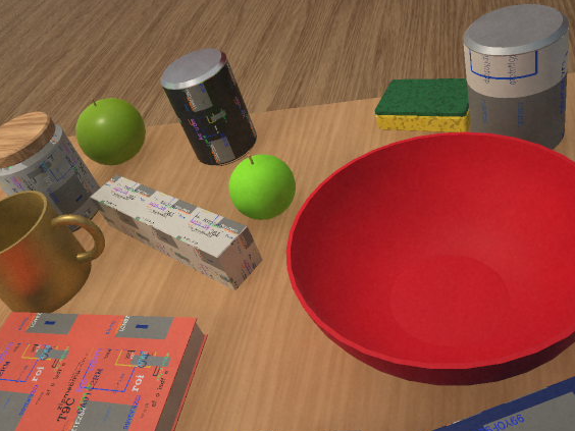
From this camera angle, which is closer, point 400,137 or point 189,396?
point 189,396

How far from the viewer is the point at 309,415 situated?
0.374 metres

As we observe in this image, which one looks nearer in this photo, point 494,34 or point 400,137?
point 494,34

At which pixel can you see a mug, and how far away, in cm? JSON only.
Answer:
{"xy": [35, 258], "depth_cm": 47.9}

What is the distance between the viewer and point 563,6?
1811 mm

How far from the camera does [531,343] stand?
352 millimetres

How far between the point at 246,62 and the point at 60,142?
171.6 centimetres

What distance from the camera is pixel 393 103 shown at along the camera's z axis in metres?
0.559

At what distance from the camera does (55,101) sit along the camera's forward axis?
247.2 cm

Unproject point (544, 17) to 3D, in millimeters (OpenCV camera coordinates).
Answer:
(196, -152, 434)

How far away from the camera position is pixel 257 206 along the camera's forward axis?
490mm

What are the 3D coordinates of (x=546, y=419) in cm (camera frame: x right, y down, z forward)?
(11.6, 9.1, 26.2)

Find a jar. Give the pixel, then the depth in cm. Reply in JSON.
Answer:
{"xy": [40, 164], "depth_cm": 53.6}

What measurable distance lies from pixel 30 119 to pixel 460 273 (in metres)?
0.449

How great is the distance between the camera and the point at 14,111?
99.59 inches

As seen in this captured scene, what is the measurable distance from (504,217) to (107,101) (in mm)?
454

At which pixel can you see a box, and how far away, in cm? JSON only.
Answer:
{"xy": [179, 230], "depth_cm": 47.8}

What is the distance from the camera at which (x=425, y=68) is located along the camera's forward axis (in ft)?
5.837

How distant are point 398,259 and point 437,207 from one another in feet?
0.170

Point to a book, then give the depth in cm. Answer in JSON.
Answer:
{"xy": [71, 406], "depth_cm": 40.0}
